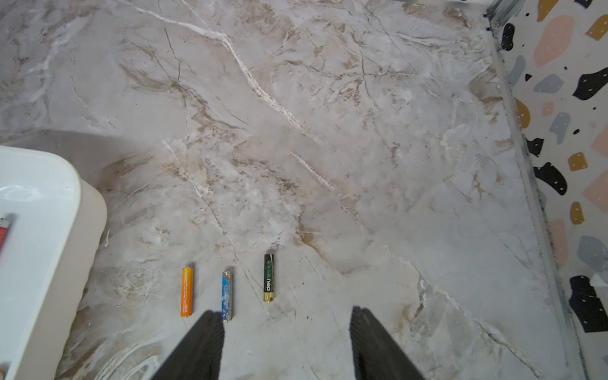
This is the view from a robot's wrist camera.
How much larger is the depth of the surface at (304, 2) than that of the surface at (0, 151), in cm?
18.4 cm.
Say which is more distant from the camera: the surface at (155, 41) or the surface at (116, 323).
The surface at (155, 41).
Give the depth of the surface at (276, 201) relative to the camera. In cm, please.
30.0 cm.
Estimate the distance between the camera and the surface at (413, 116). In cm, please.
35.6 cm.
